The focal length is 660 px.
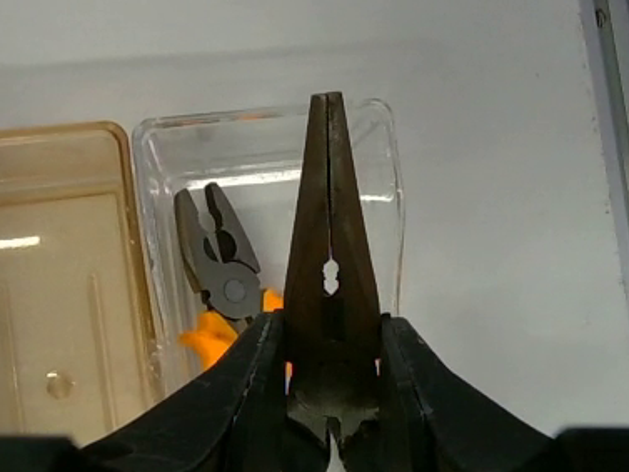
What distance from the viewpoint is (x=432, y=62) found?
283 mm

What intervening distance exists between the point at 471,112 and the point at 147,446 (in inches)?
9.41

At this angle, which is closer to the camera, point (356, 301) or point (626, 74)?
point (356, 301)

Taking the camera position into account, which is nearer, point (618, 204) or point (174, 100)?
point (174, 100)

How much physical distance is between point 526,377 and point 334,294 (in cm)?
17.3

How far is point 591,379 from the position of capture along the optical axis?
0.283m

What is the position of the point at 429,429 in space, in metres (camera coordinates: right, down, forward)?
(0.014, 0.024, 0.081)

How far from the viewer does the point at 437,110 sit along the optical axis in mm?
281

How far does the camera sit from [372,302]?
0.138 m

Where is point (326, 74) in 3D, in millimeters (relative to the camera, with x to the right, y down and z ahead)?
(5, -67, 273)

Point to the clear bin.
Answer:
(377, 125)

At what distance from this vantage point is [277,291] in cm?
25.8

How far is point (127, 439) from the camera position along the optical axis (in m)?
0.080

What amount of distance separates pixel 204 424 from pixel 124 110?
0.647ft

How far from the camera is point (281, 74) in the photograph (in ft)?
0.886

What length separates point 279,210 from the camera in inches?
10.35

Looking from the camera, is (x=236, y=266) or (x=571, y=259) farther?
(x=571, y=259)

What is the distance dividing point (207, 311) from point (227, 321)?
1.0 cm
